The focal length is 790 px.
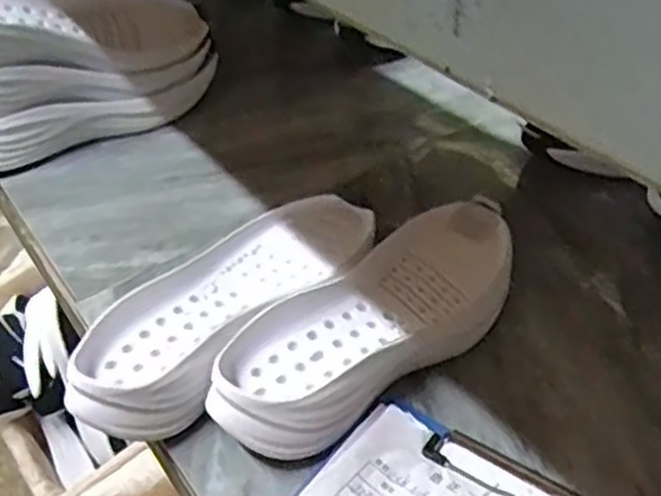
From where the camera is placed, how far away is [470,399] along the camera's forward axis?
502 millimetres

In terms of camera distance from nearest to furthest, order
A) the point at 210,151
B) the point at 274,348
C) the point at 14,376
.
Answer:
1. the point at 274,348
2. the point at 210,151
3. the point at 14,376

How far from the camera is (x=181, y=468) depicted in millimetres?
482

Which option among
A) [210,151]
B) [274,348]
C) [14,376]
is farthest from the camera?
[14,376]

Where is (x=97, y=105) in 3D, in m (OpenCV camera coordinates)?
(-0.233, -0.143, 0.800)

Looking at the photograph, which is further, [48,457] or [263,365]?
[48,457]

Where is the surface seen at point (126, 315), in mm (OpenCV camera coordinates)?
(-140, 46, 545)

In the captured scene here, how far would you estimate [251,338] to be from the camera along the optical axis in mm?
513

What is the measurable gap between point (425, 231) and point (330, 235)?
73mm

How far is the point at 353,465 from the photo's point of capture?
459mm

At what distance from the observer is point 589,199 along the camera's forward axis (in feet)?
2.22

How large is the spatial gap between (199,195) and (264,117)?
4.91 inches

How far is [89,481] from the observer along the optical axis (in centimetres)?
100.9

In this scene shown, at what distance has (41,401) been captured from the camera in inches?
45.00

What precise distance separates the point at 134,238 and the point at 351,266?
21.1cm

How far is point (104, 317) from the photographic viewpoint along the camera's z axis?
1.760 ft

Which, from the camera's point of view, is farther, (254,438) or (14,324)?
(14,324)

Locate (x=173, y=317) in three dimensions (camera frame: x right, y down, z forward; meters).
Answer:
(-0.109, 0.049, 0.555)

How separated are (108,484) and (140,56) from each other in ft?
1.75

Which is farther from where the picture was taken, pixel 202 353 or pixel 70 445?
pixel 70 445

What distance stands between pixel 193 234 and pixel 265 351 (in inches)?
7.69

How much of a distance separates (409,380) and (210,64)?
1.543ft

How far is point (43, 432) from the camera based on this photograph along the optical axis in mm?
1139
